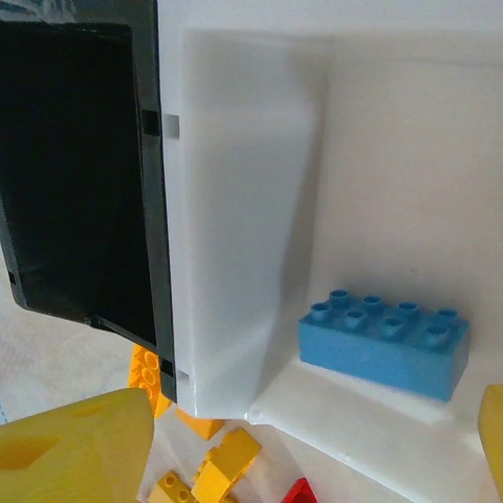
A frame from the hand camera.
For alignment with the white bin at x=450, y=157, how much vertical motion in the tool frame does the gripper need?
37 mm up
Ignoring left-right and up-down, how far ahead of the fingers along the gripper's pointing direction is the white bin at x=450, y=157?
~83 mm
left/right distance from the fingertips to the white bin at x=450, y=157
50 mm right
